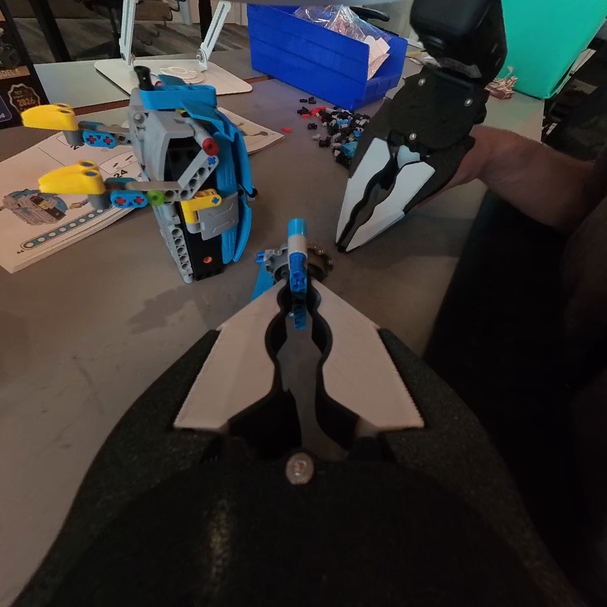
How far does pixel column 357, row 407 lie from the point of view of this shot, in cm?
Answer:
It's about 7 centimetres away.
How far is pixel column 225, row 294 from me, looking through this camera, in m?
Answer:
It's 0.21 metres away.
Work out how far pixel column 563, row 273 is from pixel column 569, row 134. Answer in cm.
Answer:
Just about 130 centimetres.
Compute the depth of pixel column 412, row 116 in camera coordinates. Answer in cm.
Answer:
Its depth is about 22 centimetres.
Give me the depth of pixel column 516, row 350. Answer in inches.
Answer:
I'd estimate 8 inches.
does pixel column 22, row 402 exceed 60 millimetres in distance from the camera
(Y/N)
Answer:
Y
